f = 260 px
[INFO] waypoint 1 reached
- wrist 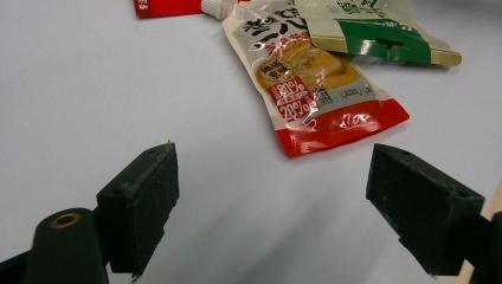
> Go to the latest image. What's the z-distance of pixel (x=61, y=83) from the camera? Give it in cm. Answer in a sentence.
That's 16.9 centimetres.
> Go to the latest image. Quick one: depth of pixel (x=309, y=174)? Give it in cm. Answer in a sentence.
It's roughly 14.8 centimetres from the lens.
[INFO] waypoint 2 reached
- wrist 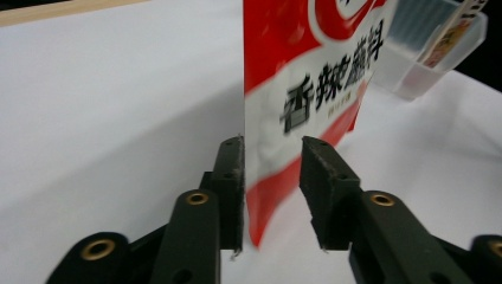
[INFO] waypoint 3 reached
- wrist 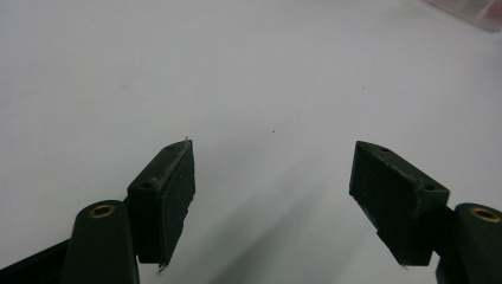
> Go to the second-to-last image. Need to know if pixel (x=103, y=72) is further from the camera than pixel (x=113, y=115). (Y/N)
Y.
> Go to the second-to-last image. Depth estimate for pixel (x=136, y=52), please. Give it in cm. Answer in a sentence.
It's 29.1 centimetres away.
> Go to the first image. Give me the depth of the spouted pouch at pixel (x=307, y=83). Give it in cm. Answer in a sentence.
The spouted pouch at pixel (x=307, y=83) sits about 16.7 centimetres away.
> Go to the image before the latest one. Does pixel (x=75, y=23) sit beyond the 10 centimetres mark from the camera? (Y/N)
Y.
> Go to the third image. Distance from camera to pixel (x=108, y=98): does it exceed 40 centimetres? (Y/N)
N.
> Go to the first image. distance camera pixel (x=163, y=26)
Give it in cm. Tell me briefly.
Roughly 21.2 centimetres.
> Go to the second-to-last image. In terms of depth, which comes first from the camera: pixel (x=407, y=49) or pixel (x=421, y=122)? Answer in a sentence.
Pretty sure it's pixel (x=421, y=122).
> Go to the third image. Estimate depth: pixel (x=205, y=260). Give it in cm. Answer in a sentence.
I'd say 12.1 centimetres.
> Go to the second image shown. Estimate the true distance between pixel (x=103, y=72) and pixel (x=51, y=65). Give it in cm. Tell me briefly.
Estimated: 4.7 centimetres.
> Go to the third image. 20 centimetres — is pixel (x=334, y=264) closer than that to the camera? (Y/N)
Y.
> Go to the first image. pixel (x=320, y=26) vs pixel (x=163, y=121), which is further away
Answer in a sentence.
Pixel (x=320, y=26) lies farther out.
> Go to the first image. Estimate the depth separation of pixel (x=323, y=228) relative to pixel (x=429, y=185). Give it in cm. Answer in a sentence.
Pixel (x=323, y=228) is farther by 6.2 centimetres.
